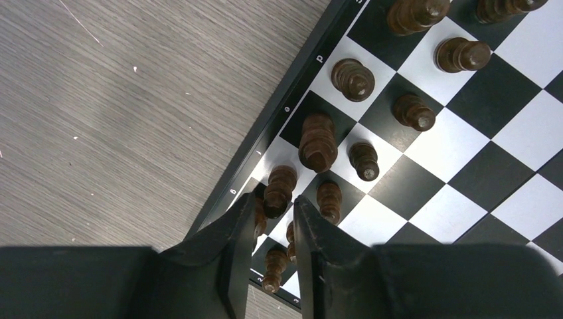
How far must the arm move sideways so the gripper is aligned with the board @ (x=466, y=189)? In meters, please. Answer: Right by 0.111 m.
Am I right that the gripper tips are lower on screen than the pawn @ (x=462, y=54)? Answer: Yes.
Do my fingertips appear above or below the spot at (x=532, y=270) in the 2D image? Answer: Above.
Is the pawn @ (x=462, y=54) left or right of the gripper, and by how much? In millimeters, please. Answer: Right by 80 mm.
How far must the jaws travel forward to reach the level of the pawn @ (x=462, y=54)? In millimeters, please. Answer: 28 mm.
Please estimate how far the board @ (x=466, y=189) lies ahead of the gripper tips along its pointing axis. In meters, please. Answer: 0.010 m.
